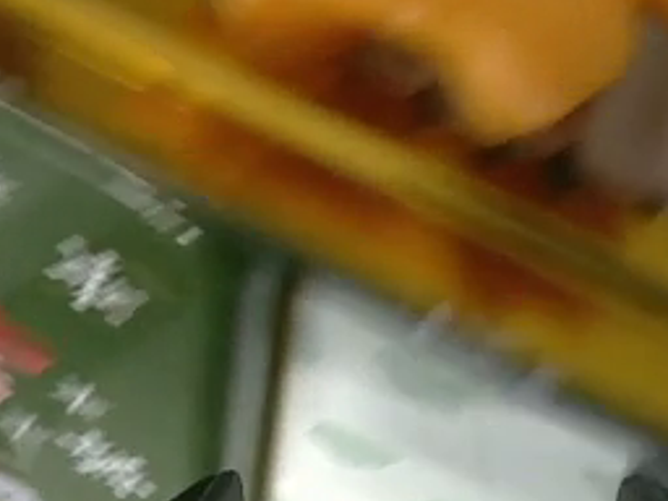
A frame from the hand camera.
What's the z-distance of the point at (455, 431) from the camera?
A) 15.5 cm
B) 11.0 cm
A
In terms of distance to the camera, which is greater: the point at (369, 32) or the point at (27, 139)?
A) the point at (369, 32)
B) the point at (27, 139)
B
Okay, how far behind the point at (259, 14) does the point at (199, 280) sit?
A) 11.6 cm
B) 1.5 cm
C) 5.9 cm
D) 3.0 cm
C
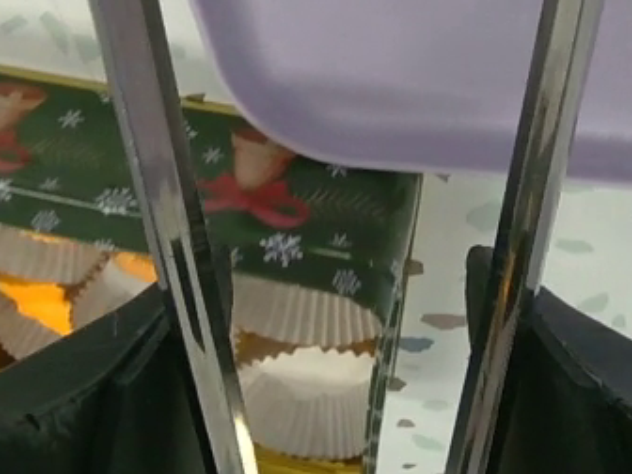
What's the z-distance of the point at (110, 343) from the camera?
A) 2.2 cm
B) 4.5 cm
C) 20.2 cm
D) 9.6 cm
D
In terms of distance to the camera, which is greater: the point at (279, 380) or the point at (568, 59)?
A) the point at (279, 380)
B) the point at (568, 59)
A
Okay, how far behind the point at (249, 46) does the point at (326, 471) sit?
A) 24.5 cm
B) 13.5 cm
B
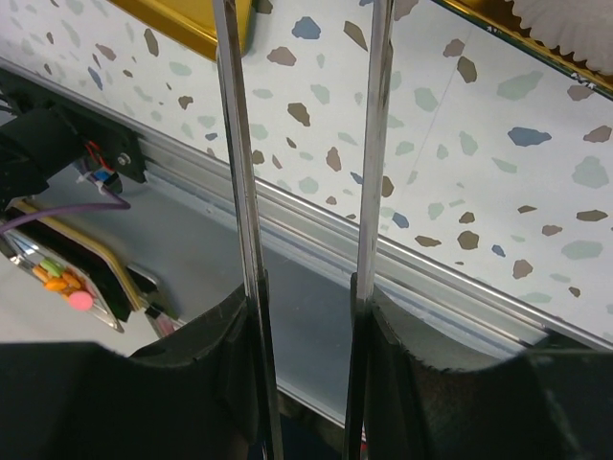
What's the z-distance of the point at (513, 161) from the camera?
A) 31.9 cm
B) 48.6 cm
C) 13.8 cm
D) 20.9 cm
D
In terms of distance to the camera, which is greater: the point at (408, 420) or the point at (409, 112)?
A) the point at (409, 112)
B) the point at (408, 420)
A
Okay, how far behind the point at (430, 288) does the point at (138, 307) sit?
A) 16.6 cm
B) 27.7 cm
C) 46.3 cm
C
